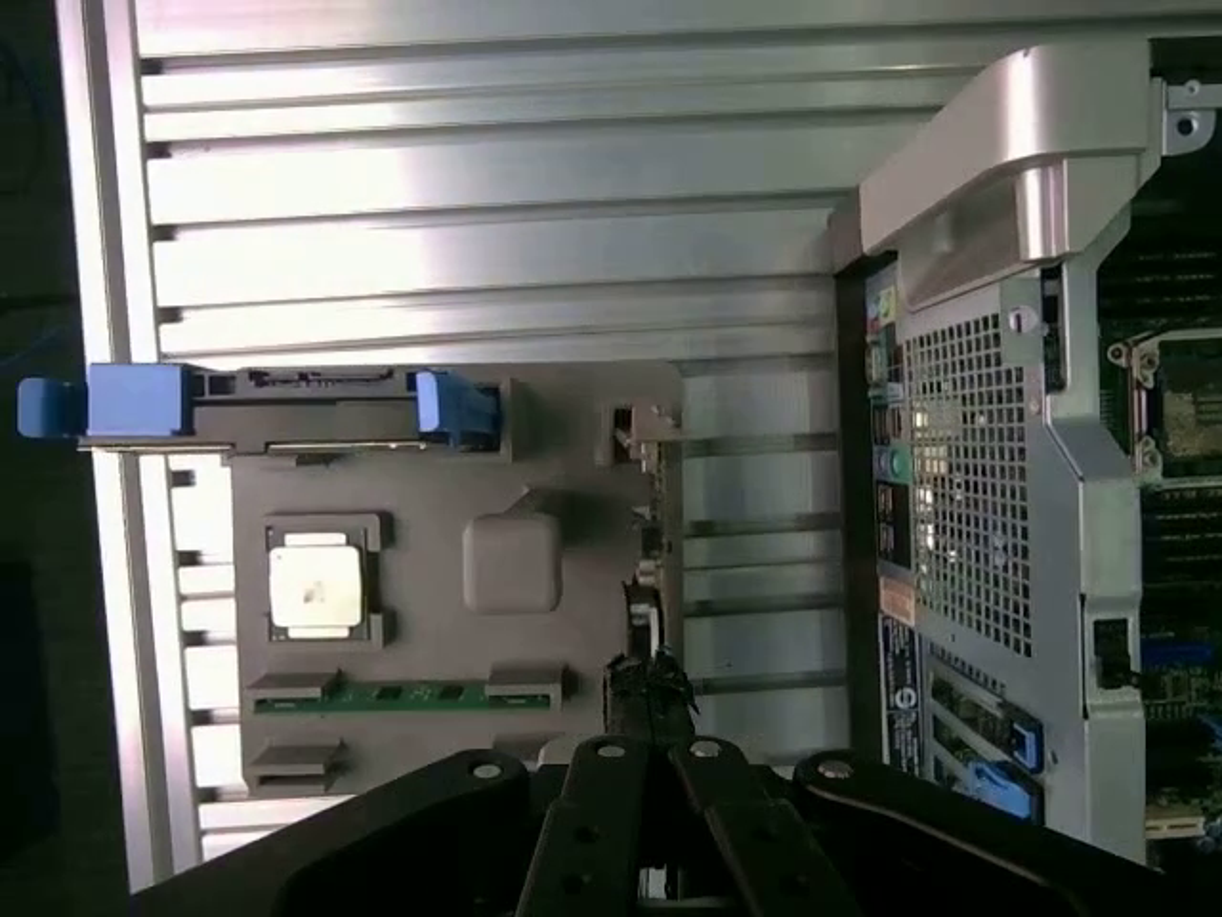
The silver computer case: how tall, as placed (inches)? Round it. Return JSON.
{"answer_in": 7}
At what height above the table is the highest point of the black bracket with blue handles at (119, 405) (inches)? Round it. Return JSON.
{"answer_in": 7}
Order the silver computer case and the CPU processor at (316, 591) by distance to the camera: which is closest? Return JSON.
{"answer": "silver computer case"}
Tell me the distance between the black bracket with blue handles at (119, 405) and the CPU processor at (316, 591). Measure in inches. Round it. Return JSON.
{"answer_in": 6}
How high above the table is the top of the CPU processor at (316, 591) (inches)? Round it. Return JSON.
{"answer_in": 1}
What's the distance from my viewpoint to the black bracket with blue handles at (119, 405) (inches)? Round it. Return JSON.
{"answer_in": 8}
